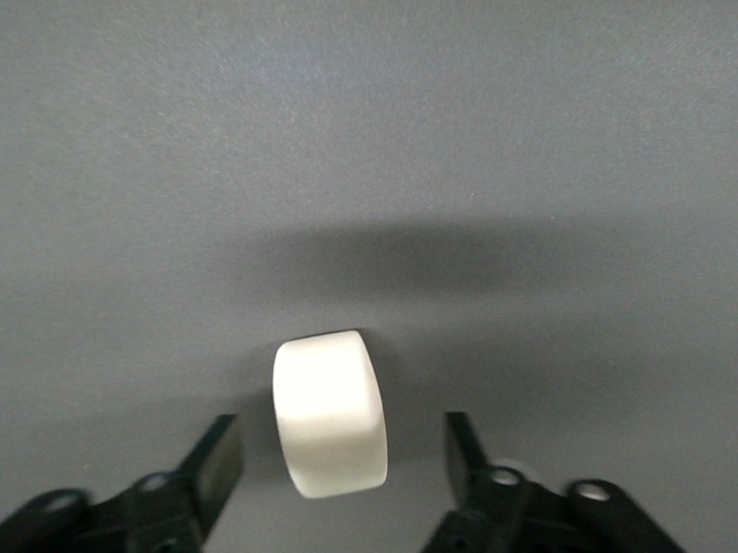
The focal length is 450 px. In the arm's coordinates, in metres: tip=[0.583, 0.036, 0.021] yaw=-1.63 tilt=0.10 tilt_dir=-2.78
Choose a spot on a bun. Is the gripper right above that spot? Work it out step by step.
Bun: at (331, 413)
Spot straight below the gripper: (344, 450)
Gap right in the image ≈ -0.003 m
Gap up in the image ≈ 0.023 m
Image right, in the arm's axes = (cos(yaw), sin(yaw)) = (cos(-1.63), sin(-1.63)) = (-0.059, -0.998)
Image up, in the arm's axes = (-sin(yaw), cos(yaw)) = (0.998, -0.059)
Move = gap right * image right + gap up * image up = -0.003 * (-0.059, -0.998) + 0.023 * (0.998, -0.059) = (0.023, 0.002) m
New position = tip + move = (0.583, 0.036) + (0.023, 0.002) = (0.606, 0.038) m
Distance to move = sqrt(0.023^2 + 0.002^2) = 0.023 m
Lined up (within 0.02 m)? 0.023 >= 0.02, so no
